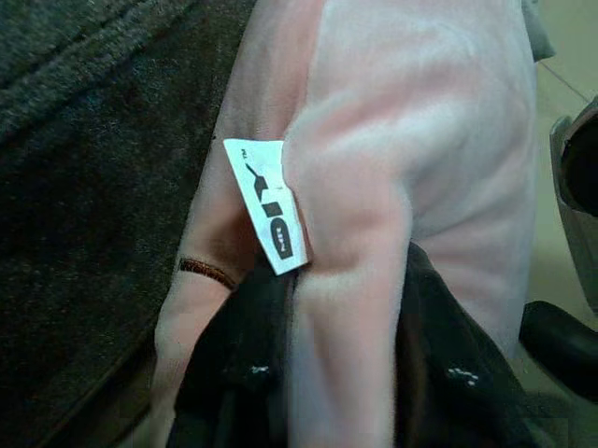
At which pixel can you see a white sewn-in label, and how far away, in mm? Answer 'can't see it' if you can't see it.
(268, 203), 81 millimetres
